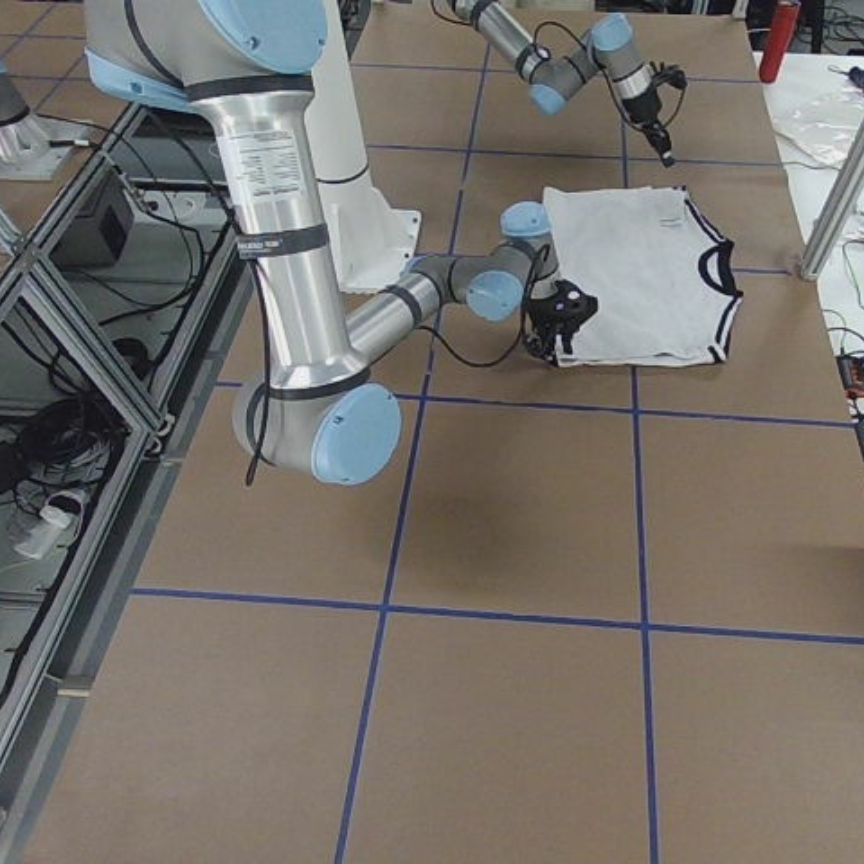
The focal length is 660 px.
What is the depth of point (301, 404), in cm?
70.3
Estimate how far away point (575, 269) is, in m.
1.45
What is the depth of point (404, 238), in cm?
146.0
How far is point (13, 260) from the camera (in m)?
1.52
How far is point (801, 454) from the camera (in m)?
1.19
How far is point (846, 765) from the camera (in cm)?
89.8
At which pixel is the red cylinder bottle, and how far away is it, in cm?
(782, 31), 198.1 cm
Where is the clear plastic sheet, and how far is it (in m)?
(827, 121), 1.972 m
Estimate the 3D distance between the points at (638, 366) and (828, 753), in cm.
70.8
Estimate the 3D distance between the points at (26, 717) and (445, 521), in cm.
136.7
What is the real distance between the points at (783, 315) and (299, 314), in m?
1.06
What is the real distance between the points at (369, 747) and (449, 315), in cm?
81.7
